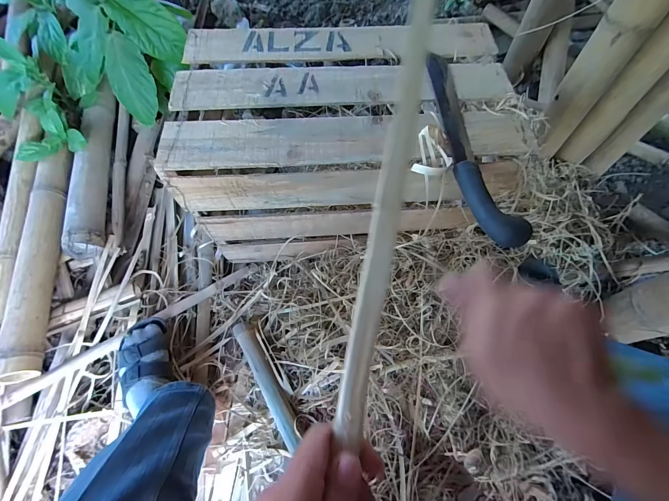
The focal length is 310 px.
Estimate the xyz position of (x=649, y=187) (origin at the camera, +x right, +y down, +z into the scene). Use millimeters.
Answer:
(885, -177, 856)

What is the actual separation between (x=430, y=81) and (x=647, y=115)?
0.557m

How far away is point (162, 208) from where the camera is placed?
0.842 m

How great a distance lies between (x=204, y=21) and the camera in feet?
3.844

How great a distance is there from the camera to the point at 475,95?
518 millimetres

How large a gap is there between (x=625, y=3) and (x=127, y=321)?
117.3cm

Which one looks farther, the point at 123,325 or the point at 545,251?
the point at 123,325

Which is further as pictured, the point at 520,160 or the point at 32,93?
the point at 32,93

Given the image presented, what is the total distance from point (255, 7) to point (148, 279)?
116.1 cm

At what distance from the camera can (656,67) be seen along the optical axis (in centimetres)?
58.1

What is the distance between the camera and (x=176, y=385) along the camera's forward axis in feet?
1.870

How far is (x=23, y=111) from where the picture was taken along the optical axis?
2.669ft

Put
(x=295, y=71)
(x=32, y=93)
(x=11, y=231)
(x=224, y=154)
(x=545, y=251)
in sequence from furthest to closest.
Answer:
1. (x=32, y=93)
2. (x=11, y=231)
3. (x=545, y=251)
4. (x=295, y=71)
5. (x=224, y=154)

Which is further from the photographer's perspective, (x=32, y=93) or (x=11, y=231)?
(x=32, y=93)

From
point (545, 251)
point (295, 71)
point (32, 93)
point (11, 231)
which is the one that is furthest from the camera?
point (32, 93)

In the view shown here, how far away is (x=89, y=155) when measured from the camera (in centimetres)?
78.4

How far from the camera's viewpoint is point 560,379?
0.635 ft

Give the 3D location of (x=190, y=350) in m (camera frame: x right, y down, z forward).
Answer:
(-0.332, 0.232, 0.705)

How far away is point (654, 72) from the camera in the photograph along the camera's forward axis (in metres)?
0.590

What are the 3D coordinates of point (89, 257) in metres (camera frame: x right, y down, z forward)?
(-0.583, 0.017, 0.725)

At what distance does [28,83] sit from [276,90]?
2.442 ft

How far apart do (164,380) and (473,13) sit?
4.997 feet

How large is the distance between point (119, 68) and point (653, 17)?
3.635ft
